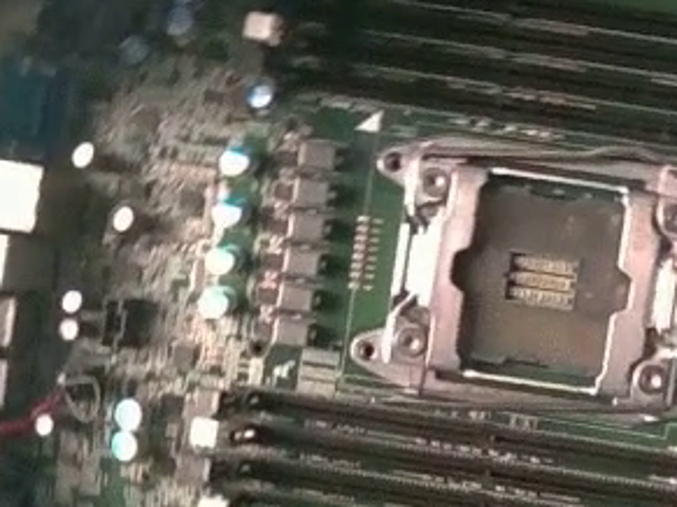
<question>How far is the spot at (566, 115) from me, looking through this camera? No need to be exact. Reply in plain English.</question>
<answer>The distance from the camera to the spot at (566, 115) is 26cm.</answer>
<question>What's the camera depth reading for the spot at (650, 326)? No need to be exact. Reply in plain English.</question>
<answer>The distance from the camera to the spot at (650, 326) is 26cm.</answer>
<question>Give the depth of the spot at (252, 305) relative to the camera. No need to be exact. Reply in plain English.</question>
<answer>Measured from the camera, the spot at (252, 305) is 28cm away.</answer>
